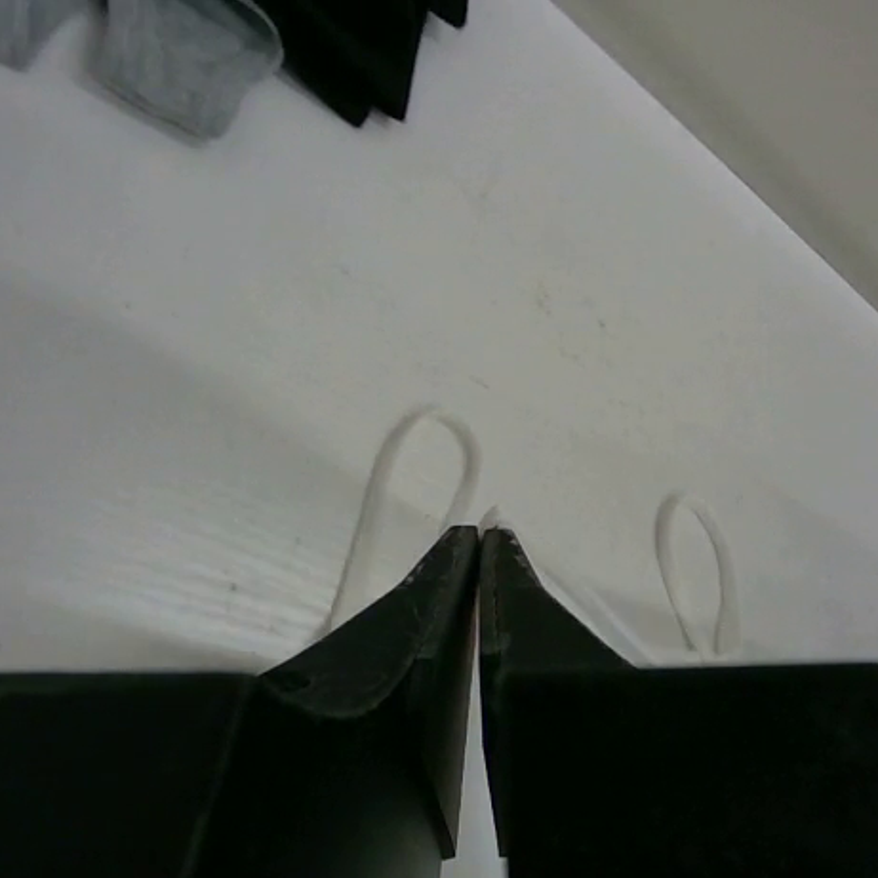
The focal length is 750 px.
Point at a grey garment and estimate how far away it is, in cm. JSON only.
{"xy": [181, 58], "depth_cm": 27.2}
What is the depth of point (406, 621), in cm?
9.5
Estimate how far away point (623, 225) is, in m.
0.437
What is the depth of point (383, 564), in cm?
28.7
